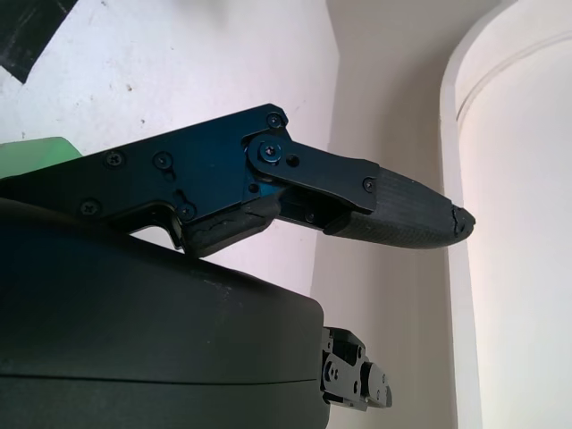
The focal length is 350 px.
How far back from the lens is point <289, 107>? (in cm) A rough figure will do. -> 60 cm
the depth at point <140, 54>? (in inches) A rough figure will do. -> 11 in
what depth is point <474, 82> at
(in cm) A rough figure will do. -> 86 cm
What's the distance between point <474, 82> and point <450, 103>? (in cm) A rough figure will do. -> 19 cm
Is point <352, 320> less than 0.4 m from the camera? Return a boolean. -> false
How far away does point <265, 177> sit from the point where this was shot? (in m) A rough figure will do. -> 0.08 m
